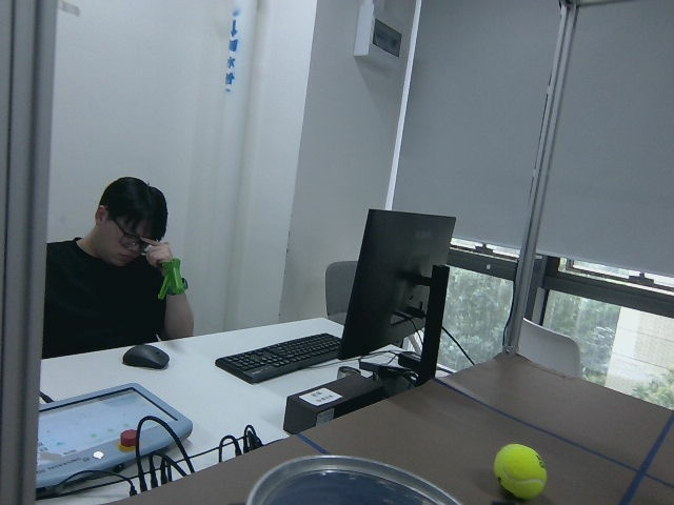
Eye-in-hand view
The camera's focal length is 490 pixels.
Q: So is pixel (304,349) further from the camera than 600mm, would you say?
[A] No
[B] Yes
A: [B]
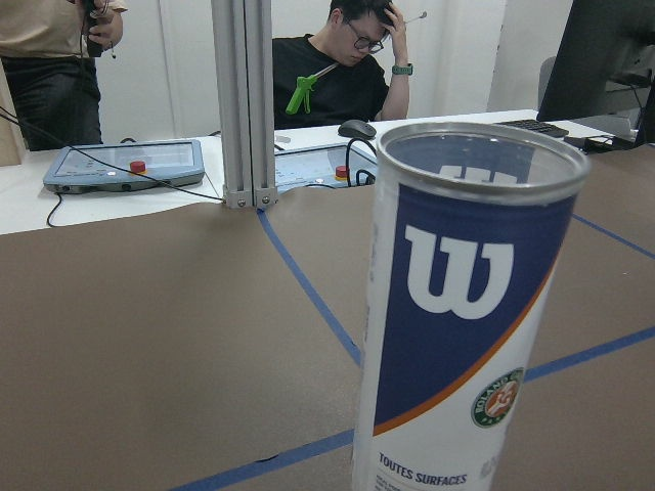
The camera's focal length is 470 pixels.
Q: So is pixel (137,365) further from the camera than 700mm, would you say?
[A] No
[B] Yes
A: [A]
